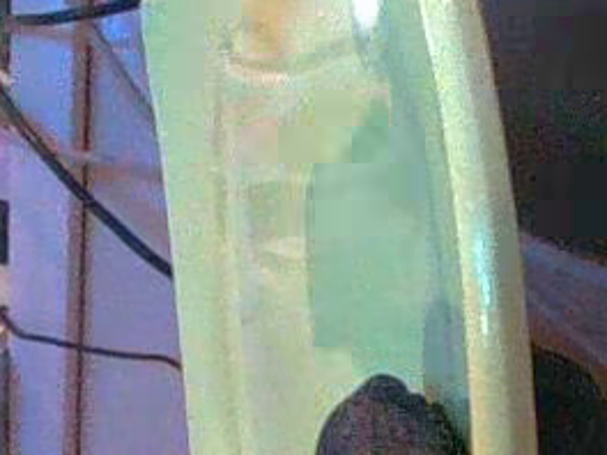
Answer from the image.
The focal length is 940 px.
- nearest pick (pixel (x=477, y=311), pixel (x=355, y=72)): pixel (x=477, y=311)
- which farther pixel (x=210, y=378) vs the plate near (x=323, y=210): pixel (x=210, y=378)
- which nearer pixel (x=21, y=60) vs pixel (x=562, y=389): pixel (x=562, y=389)
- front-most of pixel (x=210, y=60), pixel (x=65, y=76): pixel (x=210, y=60)
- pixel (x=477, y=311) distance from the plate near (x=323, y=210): 105 mm
